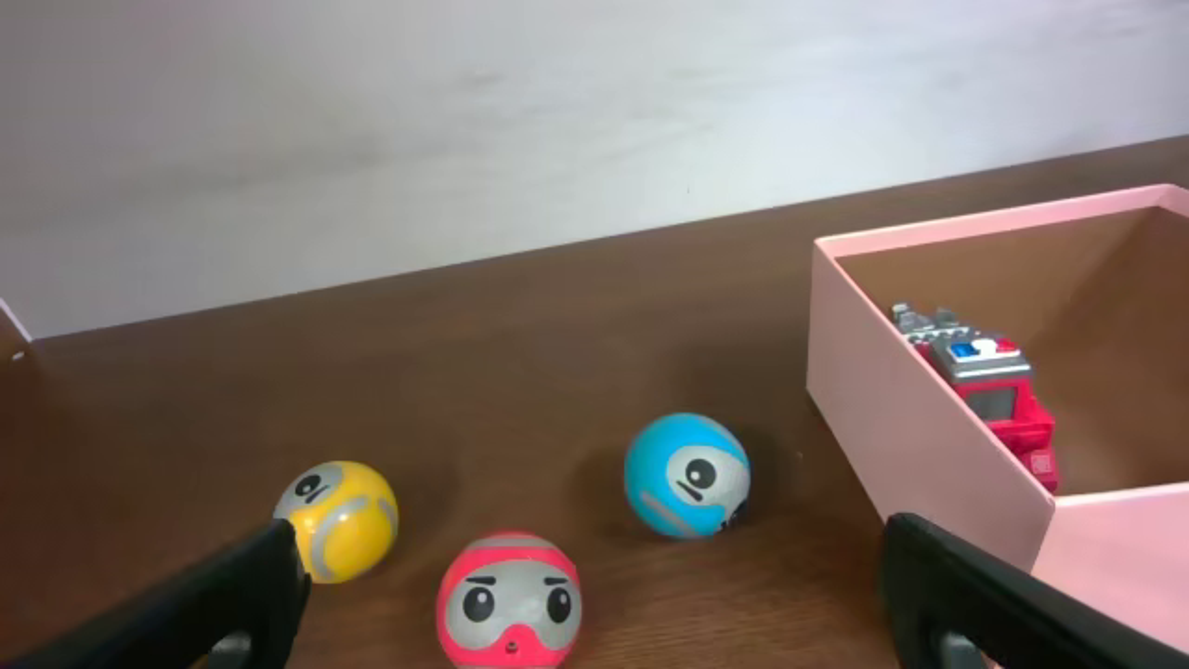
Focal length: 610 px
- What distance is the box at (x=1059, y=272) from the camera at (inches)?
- 13.1in
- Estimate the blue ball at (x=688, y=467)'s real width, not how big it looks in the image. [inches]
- 2.2in
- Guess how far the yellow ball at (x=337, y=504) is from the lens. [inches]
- 10.9in
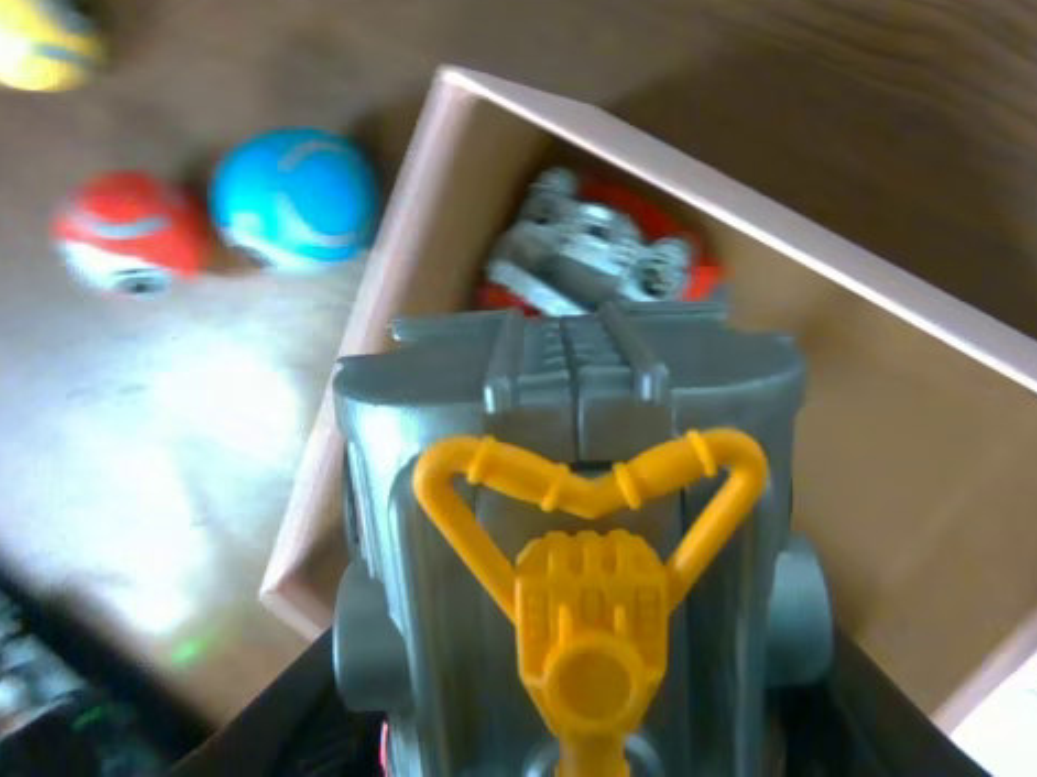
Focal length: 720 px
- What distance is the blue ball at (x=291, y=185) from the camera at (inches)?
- 10.5in
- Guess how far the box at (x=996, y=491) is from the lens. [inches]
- 9.5in
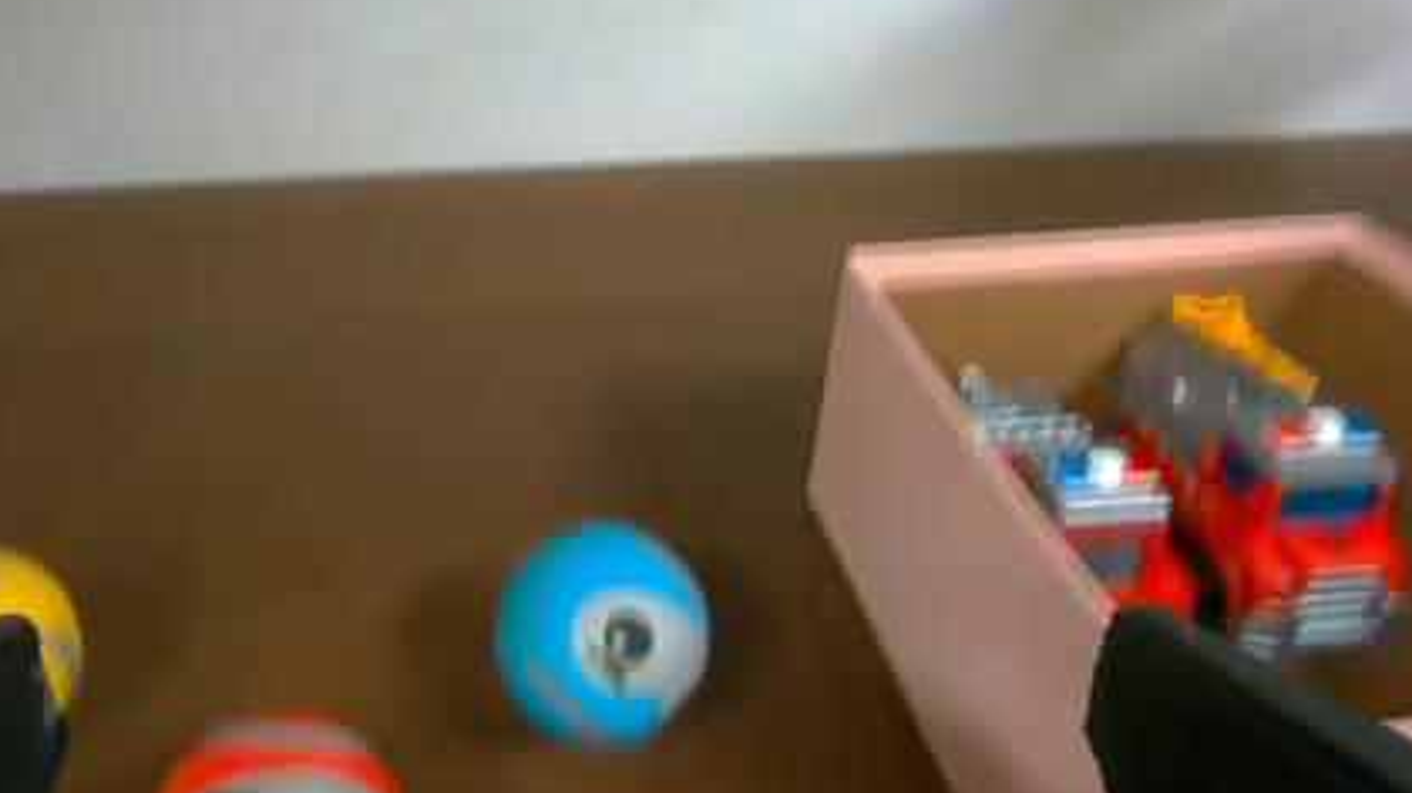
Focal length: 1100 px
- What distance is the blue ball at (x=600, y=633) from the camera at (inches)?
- 11.0in
